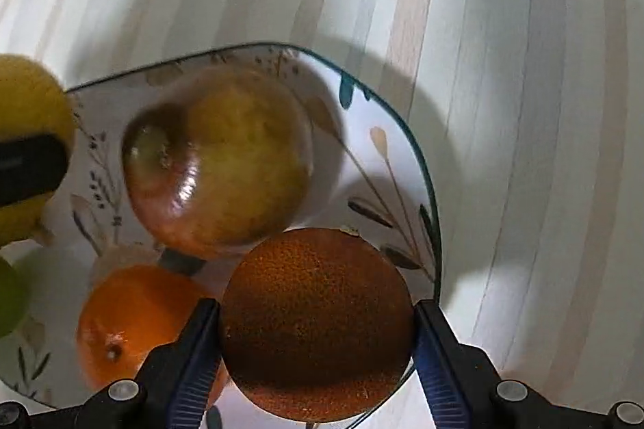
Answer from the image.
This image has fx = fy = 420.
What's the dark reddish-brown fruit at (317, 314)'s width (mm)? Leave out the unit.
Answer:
49
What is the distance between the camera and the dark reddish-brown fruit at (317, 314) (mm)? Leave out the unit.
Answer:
98
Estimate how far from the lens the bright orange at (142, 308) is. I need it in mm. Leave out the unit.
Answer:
130
